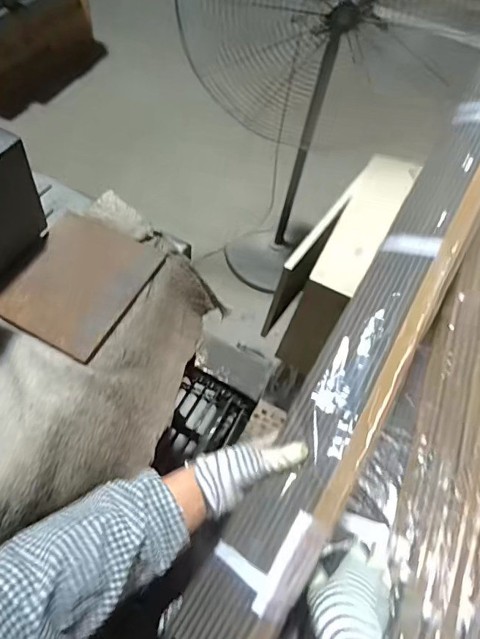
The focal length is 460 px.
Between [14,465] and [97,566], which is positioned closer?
[97,566]

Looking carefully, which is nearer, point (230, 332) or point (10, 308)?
point (10, 308)

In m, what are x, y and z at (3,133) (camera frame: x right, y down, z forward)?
(-0.293, -0.230, 0.529)

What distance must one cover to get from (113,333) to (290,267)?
0.56m

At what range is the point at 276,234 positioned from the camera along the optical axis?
1874 millimetres

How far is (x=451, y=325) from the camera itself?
81.4 cm

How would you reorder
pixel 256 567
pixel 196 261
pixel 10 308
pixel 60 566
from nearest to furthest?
pixel 60 566 < pixel 256 567 < pixel 10 308 < pixel 196 261

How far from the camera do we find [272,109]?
146.7 centimetres

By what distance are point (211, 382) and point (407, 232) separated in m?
0.46

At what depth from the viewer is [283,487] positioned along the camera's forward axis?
53.4cm

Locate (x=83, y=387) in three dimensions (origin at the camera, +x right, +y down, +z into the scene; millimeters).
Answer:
(-201, 86, 565)

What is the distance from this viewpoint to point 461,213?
0.67 meters

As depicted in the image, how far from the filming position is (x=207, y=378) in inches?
36.39

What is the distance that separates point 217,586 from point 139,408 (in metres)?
0.22

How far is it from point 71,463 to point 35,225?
0.34 m

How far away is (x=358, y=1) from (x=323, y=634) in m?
1.13

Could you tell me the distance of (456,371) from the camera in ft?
2.41

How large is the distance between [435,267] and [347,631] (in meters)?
0.45

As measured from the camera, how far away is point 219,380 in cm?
91.7

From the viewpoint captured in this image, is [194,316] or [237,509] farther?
[194,316]

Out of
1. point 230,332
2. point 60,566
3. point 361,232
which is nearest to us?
point 60,566

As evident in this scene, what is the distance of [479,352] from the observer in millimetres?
695

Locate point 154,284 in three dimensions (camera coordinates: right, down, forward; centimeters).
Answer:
(-12.7, -5.2, 65.2)
